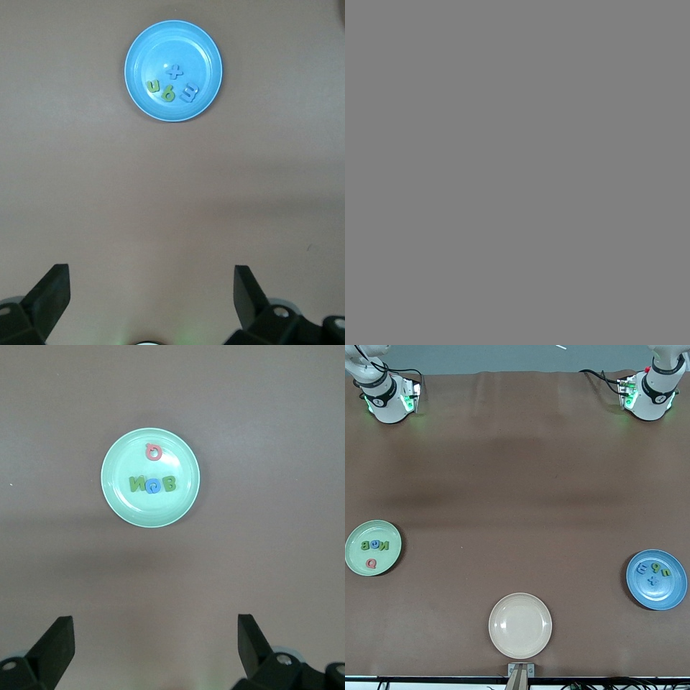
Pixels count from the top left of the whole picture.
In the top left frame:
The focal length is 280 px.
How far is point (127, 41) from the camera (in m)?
0.582
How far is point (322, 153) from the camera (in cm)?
60.8
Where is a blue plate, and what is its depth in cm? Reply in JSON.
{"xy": [152, 53], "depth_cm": 57.8}
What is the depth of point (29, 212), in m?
0.648
